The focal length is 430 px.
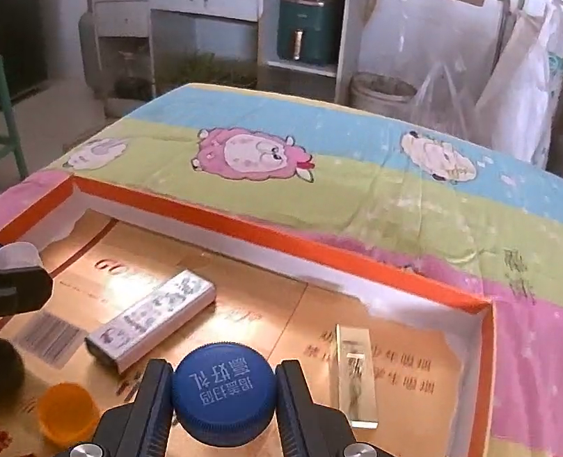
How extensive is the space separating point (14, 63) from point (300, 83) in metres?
1.810

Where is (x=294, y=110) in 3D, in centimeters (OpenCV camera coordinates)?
(1.8, -14.2, 50.4)

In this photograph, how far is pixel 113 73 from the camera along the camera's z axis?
1.910 m

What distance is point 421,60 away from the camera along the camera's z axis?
1.769 metres

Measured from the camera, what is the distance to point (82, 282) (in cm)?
24.4

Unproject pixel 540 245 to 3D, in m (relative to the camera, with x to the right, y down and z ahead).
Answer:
(0.231, 0.011, 0.332)

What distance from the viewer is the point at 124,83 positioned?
1927 mm

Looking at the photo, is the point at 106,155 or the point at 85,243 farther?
the point at 106,155

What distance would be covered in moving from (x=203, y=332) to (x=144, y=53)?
1.889 metres

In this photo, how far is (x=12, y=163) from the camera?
1.575m

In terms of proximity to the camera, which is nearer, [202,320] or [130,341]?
[130,341]

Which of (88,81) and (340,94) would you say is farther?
(88,81)

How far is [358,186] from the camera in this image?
369 mm

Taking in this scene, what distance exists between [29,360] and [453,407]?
0.224m

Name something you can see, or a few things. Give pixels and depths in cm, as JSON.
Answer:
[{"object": "blue cap", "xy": [223, 402], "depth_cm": 10.6}]

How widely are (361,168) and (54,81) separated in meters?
2.794

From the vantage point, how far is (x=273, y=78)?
1.693 meters

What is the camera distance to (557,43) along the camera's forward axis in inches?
39.07
